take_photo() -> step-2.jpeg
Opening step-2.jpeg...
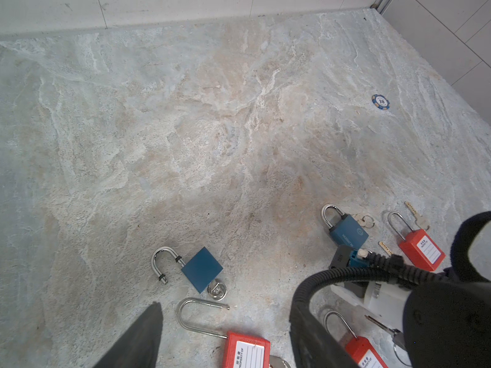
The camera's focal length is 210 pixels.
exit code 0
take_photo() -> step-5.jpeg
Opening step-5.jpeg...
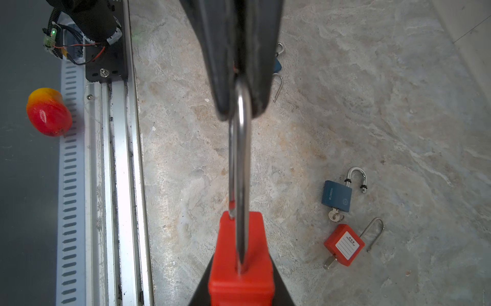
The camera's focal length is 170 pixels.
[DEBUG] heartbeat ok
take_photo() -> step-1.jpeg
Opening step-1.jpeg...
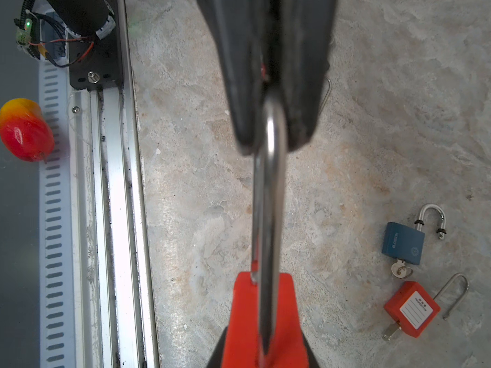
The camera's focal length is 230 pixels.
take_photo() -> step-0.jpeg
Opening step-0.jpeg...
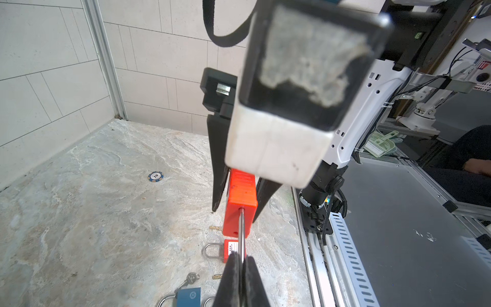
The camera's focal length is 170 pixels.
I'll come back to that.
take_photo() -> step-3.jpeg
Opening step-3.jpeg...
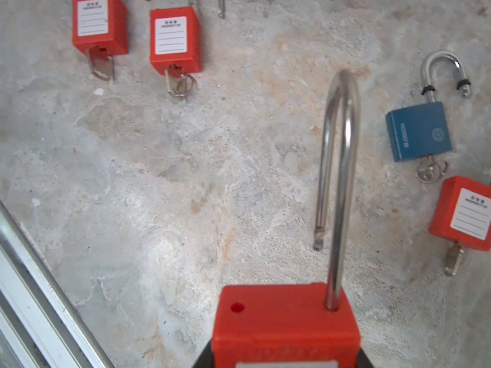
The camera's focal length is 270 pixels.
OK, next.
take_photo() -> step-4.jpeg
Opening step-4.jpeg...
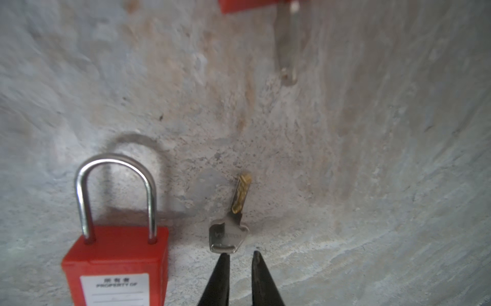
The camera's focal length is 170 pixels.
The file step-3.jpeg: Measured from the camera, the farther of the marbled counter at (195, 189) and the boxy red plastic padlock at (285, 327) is the marbled counter.
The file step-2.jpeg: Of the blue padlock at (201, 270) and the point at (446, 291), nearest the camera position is the point at (446, 291).
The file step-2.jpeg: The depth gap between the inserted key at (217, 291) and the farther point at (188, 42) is 19 cm.
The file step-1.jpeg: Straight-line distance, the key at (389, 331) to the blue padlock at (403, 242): 10 cm.
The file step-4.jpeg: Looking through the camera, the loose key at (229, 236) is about 11 cm away.
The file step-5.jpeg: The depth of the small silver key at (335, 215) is 29 cm.
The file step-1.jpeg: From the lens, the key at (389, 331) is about 25 cm away.
